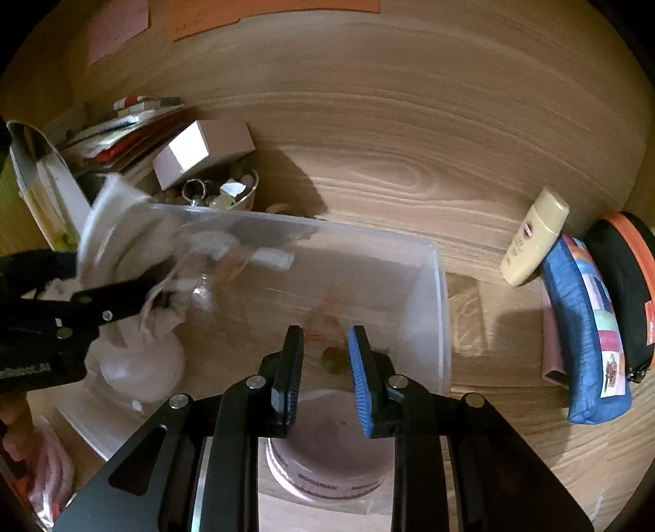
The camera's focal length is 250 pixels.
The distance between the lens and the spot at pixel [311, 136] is 20.6 centimeters.
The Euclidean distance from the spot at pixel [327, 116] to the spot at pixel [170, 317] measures 19.6 centimeters.
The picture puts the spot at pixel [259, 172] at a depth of 24.4 centimeters.
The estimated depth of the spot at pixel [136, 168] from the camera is 16.7 centimeters.
